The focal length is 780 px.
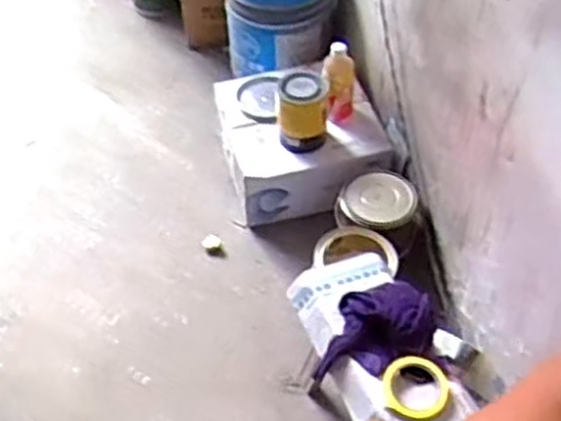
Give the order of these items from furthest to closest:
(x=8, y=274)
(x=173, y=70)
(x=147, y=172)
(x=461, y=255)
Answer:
(x=173, y=70) → (x=147, y=172) → (x=8, y=274) → (x=461, y=255)

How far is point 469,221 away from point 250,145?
515 mm

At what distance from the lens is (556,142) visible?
1045 millimetres

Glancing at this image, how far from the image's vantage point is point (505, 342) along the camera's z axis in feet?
4.545

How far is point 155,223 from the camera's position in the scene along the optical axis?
1.734 meters

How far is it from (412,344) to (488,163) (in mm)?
330

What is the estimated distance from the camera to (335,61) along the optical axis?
64.10 inches

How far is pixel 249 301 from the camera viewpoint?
62.79 inches

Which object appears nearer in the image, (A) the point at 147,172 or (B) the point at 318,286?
(B) the point at 318,286

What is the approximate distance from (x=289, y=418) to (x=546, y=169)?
25.54 inches

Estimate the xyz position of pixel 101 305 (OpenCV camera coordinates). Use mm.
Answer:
(-370, 197, 1603)

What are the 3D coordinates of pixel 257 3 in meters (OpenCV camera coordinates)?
(-0.052, -0.476, 1.783)

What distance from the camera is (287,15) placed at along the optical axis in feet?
5.866

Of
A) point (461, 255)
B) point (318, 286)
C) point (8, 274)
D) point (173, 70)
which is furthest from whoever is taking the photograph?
point (173, 70)

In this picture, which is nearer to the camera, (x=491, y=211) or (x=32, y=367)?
(x=491, y=211)

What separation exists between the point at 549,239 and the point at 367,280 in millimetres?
322

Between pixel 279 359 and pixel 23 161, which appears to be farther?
pixel 23 161

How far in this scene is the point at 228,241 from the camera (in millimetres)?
1723

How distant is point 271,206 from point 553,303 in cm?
67.6

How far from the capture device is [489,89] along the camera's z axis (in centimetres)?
123.4

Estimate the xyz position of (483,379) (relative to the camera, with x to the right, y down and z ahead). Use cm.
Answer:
(38.0, 31.7, 147.2)

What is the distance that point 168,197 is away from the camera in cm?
180.8

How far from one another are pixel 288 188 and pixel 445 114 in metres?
0.440
